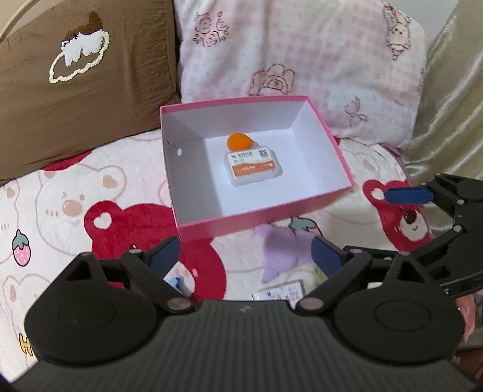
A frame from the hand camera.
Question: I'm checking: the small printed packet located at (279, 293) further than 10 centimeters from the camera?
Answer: yes

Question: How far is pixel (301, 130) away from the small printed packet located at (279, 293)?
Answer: approximately 32.8 centimeters

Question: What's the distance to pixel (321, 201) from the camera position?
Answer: approximately 35.7 centimeters

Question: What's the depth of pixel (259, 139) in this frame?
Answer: approximately 47.8 centimeters

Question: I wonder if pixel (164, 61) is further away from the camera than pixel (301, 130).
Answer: no

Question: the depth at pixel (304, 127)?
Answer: approximately 45.7 centimeters

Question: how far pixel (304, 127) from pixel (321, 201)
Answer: approximately 18.0 centimeters

